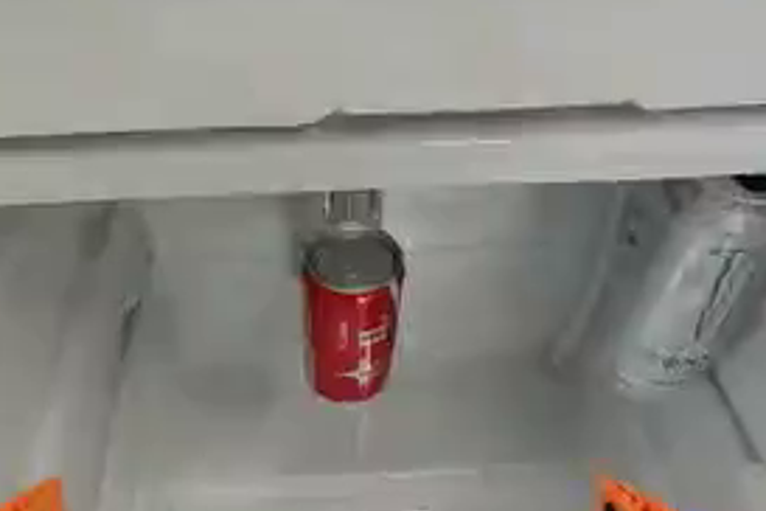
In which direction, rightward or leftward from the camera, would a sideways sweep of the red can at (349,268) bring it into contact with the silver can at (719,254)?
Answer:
rightward
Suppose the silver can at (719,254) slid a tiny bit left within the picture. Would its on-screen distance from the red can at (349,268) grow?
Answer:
no
